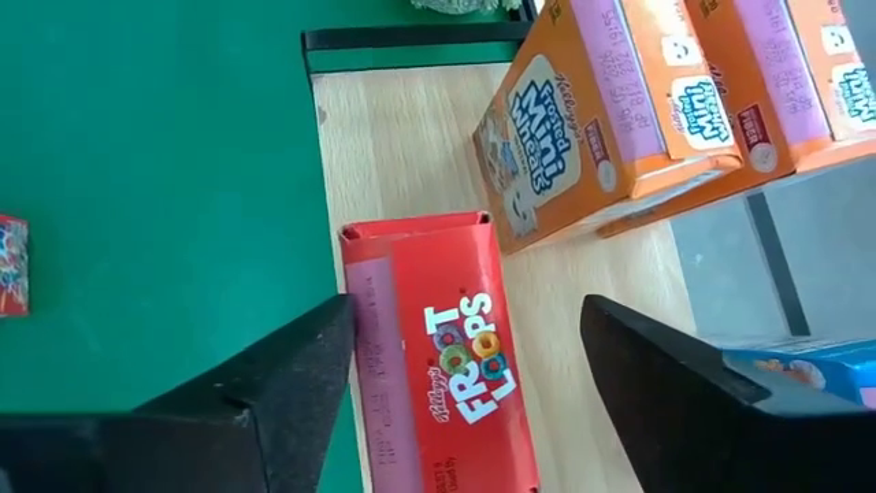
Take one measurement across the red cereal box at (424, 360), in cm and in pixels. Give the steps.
Real span ≈ 3.8 cm
Edges: (357, 369), (513, 349)
Span in the image = √((513 - 357)² + (369 - 349)²) = 157 px
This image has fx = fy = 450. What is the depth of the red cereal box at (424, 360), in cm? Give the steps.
Depth = focal length · real span / span in the image = 450 · 3.8 / 157 = 10.9 cm
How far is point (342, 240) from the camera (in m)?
0.11
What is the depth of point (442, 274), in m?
0.11
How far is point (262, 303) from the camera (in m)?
0.36
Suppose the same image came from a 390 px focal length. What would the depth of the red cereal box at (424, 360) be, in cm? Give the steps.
Depth = focal length · real span / span in the image = 390 · 3.8 / 157 = 9.4 cm
